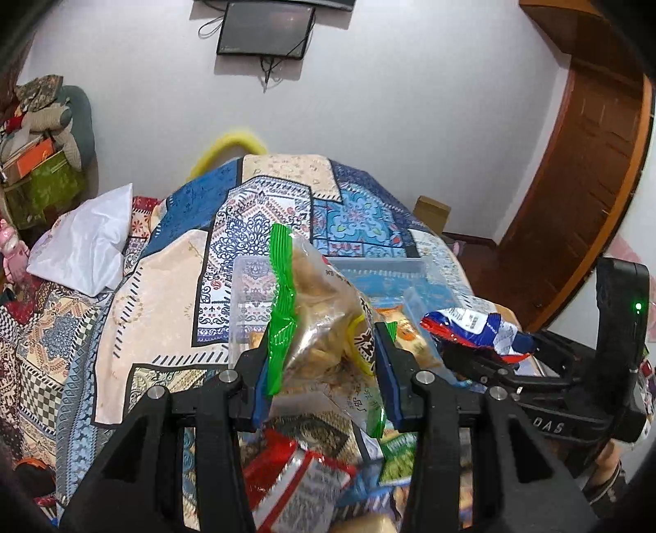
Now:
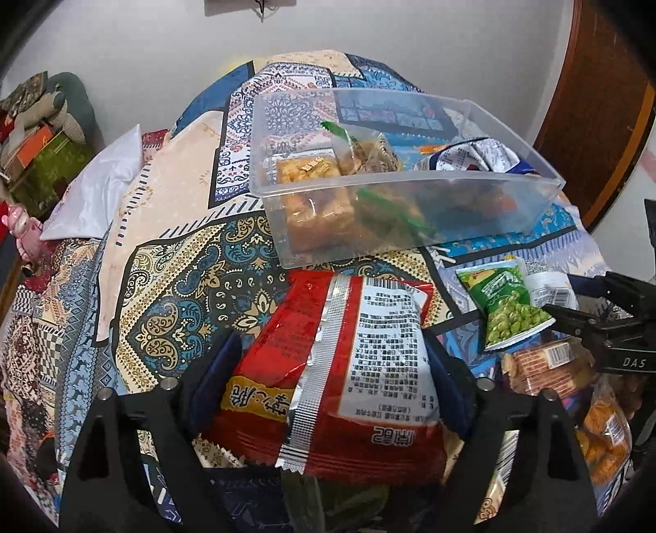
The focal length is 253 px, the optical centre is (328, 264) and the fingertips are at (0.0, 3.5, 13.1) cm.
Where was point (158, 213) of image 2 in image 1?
[149, 335]
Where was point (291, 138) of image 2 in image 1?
[263, 284]
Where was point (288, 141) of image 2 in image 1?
[260, 287]
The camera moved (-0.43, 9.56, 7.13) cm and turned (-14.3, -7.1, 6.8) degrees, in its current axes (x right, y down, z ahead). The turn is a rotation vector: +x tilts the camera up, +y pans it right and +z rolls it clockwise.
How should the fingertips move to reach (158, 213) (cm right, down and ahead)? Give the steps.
In image 1: (149, 335)
Lens distortion: too large to triangulate
Depth by eye ≈ 20.7 cm
Right of the camera ≈ -17.1 cm
Down from the camera ≈ -5.1 cm
Offset = (right, down, depth) - fingertips = (-17.1, -5.1, 20.7) - (0.0, 3.5, 13.1) = (-17.1, -8.6, 7.6) cm
Would closing now pinch that exact spot? no
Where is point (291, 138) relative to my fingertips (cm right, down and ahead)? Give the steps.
In image 1: (263, 284)
Lens distortion: too large to triangulate
Depth by eye ≈ 26.1 cm
Right of the camera ≈ -4.3 cm
Down from the camera ≈ -14.5 cm
Offset = (right, down, depth) - fingertips = (-4.3, -14.5, 26.1) - (0.0, 3.5, 13.1) = (-4.3, -18.0, 13.0) cm
Would closing now pinch that exact spot? no
